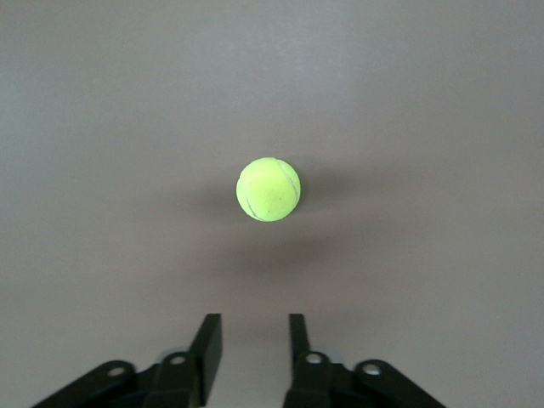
What would you say the width of the small fuzzy yellow-green tennis ball seen at [269, 183] is?
(A) 0.064 m
(B) 0.042 m
(C) 0.028 m
(D) 0.018 m
=> (A)
How far does the camera sit from the small fuzzy yellow-green tennis ball seen at [269, 183]?
(A) 0.321 m
(B) 0.183 m
=> (A)
